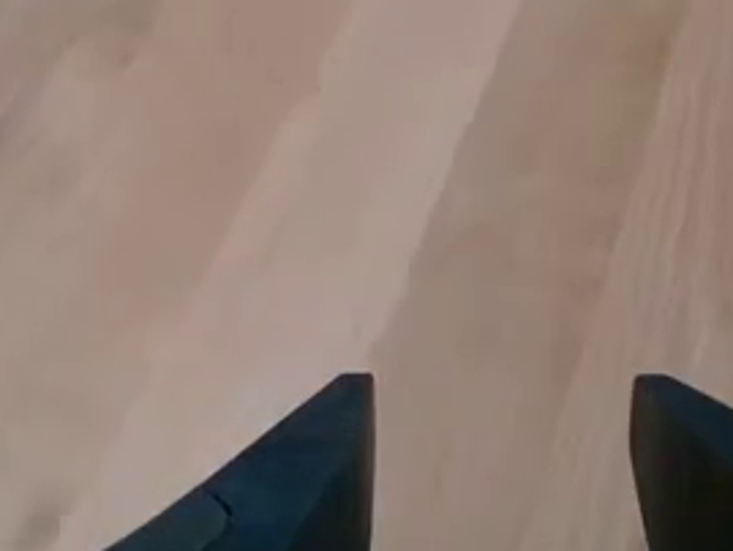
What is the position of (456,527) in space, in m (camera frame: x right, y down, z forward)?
(0.020, 0.056, 0.197)

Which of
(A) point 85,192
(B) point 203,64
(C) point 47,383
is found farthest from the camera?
(B) point 203,64

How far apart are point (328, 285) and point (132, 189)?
5.6 centimetres

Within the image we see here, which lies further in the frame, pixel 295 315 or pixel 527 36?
pixel 527 36

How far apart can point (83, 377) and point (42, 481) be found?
0.080 ft

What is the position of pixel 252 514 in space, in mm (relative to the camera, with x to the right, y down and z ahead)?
(-9, 19, 71)

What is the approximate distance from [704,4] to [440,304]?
139 mm

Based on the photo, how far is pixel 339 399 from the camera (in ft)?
0.321

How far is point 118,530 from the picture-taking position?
19.2cm

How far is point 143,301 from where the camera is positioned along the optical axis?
0.708ft

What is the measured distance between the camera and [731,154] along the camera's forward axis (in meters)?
0.248

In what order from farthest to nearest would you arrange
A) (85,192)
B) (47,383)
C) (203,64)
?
(203,64), (85,192), (47,383)

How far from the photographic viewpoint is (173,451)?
20.0cm

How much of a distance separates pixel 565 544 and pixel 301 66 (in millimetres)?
145

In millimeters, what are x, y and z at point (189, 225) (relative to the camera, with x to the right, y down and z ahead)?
(-44, -13, 226)

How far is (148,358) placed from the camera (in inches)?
8.25

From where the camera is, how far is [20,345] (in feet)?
0.685

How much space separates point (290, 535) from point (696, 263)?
0.189m

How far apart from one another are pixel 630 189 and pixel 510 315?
53 millimetres

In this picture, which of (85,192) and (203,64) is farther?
(203,64)

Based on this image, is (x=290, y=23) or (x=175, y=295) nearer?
(x=175, y=295)

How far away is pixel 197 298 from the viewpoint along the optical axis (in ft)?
0.713

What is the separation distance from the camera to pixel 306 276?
221 millimetres
